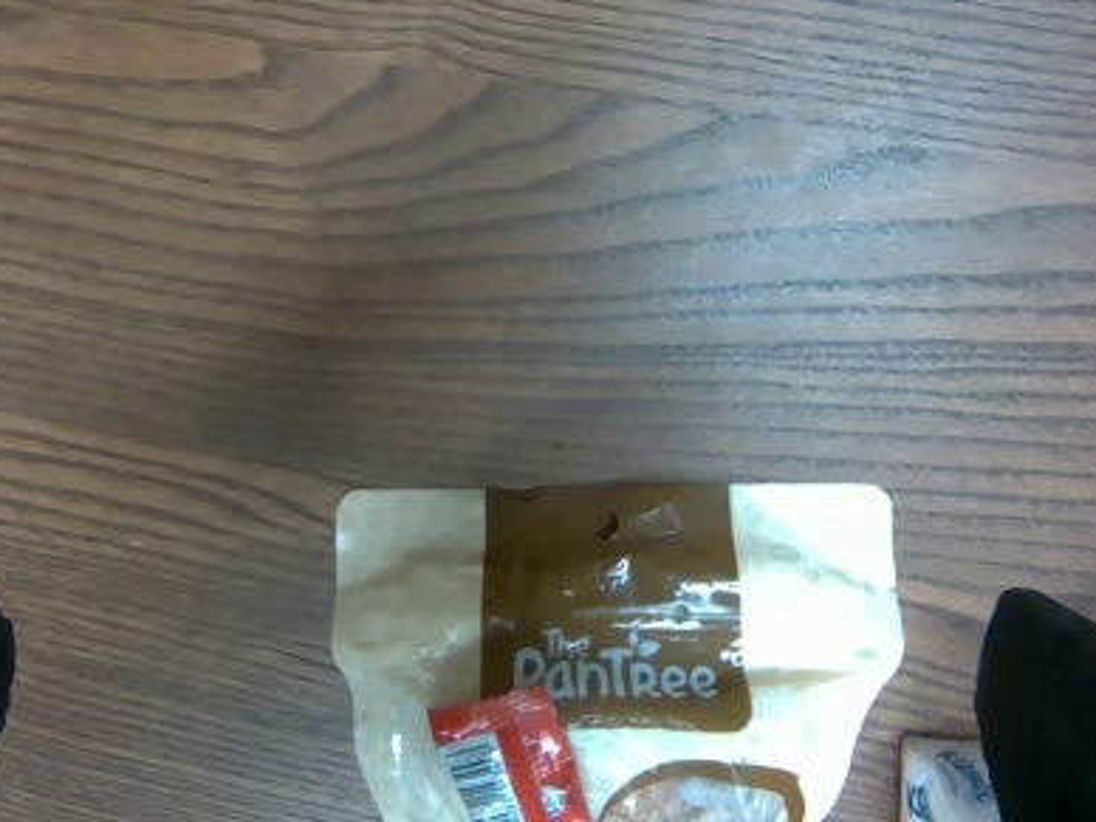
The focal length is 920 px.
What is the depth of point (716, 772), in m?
0.235
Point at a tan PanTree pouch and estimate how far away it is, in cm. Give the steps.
Location: (685, 605)
Edge pixels: (334, 652), (899, 652)
Size in pixels = 899 − 334 = 565 px
True size ≈ 15.5 cm
Depth = focal length × true size ÷ size in pixels = 920 × 15.5 ÷ 565 = 25.2 cm
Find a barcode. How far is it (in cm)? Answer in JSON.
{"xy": [470, 755], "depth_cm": 23.9}
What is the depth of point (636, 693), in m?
0.240
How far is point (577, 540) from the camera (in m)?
0.257
